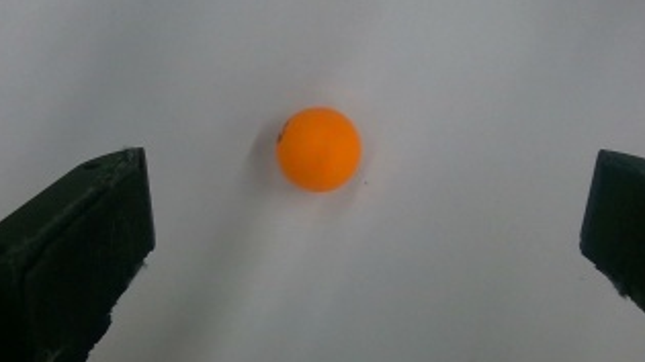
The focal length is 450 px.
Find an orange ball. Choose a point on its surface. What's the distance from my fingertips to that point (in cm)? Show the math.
Where the fingertips would meet: at (365, 164), depth ≈ 11.4 cm
Orange ball: at (318, 150), depth ≈ 19.9 cm
Ahead = object depth - fingertip depth = 19.9 - 11.4 = 8.5 cm
Right of the fingertips ≈ -1.4 cm
Down from the fingertips ≈ -0.1 cm
Total distance = √(ahead² + right² + down²) = √(8.5² + (-1.4)² + (-0.1)²) = 8.6 cm
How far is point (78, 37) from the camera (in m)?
0.243
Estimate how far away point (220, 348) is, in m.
0.223
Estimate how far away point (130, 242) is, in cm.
7.9
